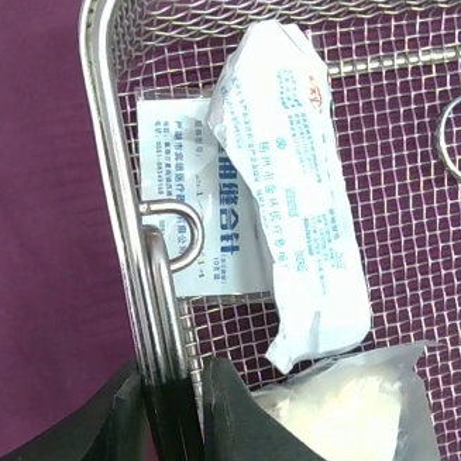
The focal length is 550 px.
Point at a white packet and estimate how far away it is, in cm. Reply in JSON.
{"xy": [271, 105], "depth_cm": 16.5}
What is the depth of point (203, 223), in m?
0.174
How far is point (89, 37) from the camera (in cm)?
11.1
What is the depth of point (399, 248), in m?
0.201
